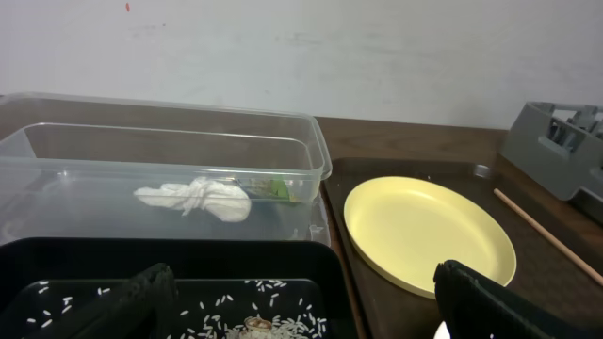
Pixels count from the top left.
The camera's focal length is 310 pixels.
what sideways move puts the gripper in line with the tub @ (57, 141)? -> 28 cm to the left, approximately.
Give me the range from the camera to the tub @ (57, 141). -> 34 cm or so.
